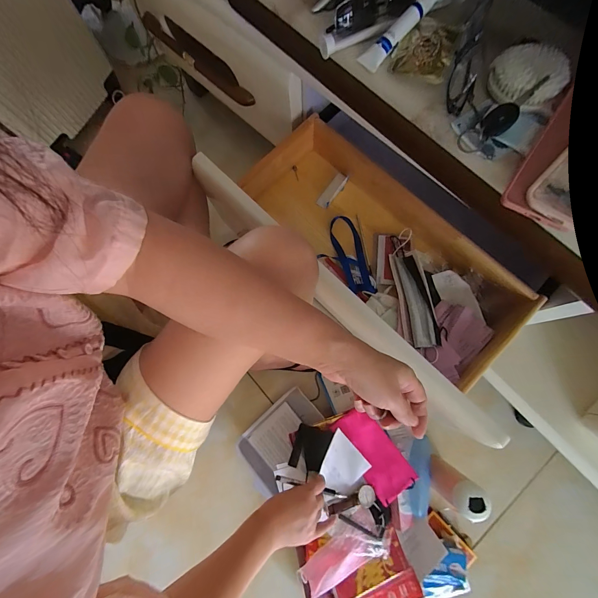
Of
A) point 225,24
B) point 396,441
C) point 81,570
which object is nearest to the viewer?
point 81,570

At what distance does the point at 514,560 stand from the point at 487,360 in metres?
0.512

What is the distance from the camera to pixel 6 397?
0.533ft

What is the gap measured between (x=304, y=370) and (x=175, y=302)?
53.3 cm

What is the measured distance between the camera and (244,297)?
9.53 inches

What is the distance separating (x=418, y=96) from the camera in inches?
13.82

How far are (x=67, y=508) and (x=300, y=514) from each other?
330mm

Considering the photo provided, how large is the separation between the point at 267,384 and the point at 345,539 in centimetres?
35.0

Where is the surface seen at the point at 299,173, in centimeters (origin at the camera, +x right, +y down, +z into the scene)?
(0.1, -28.2, 64.4)

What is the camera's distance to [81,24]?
2.424 feet

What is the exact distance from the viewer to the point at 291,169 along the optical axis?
2.076 feet

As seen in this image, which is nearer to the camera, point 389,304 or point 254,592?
point 389,304

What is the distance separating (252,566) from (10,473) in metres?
0.327

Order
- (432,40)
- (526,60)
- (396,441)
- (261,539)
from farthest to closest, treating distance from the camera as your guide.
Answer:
(396,441)
(261,539)
(432,40)
(526,60)

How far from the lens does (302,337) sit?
10.28 inches

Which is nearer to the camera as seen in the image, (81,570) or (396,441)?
(81,570)

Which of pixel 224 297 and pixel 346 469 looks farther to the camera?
pixel 346 469

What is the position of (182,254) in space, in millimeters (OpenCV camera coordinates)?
(-92, -35, 226)

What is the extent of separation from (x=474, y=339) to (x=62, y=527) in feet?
1.820

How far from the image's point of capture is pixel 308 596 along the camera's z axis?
0.518 meters

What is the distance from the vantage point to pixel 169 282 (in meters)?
0.231

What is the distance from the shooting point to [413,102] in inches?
13.93

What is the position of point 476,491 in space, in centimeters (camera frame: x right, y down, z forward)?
(31.1, 33.7, 50.1)
